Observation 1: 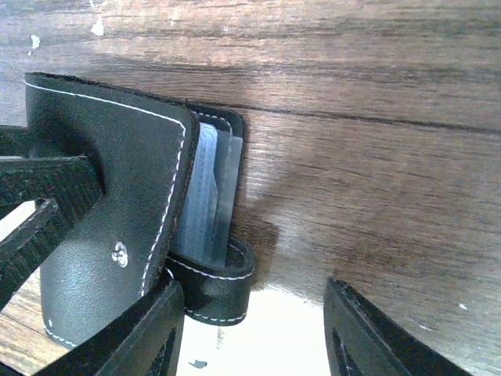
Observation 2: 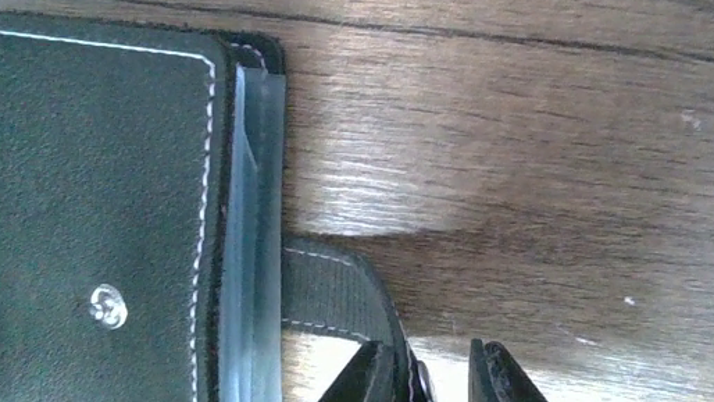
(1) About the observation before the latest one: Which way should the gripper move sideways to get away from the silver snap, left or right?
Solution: right
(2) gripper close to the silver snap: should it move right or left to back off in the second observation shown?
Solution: right
